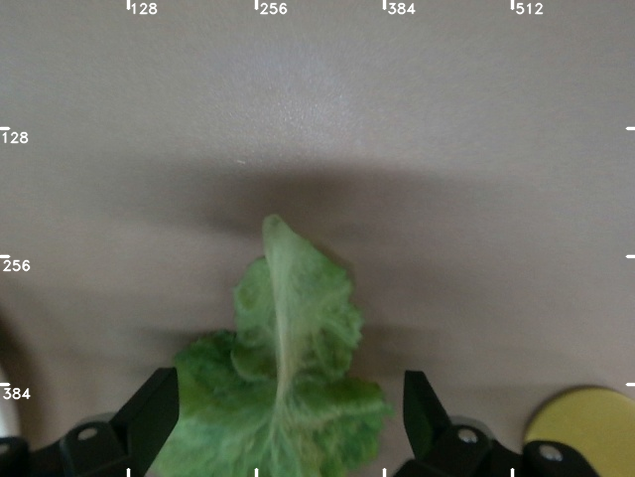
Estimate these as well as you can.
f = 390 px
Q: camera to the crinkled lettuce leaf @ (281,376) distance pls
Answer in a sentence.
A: The camera sees the crinkled lettuce leaf @ (281,376) at a depth of 17.6 centimeters.
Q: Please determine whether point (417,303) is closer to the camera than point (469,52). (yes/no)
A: no
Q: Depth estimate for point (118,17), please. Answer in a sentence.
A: The camera's distance to point (118,17) comes out to 15.9 centimeters.
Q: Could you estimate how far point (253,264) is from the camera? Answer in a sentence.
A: The camera sees point (253,264) at a depth of 17.7 centimeters.
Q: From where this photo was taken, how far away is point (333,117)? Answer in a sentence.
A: The camera sees point (333,117) at a depth of 16.7 centimeters.
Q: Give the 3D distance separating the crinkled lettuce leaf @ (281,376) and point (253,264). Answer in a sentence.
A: The crinkled lettuce leaf @ (281,376) and point (253,264) are 5.3 centimeters apart.
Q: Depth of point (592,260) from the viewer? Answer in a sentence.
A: The distance between the lens and point (592,260) is 17.8 centimeters.
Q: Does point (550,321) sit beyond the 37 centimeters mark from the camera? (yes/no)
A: no
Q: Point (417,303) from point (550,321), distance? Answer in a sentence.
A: From point (417,303) to point (550,321) it is 6.6 centimeters.
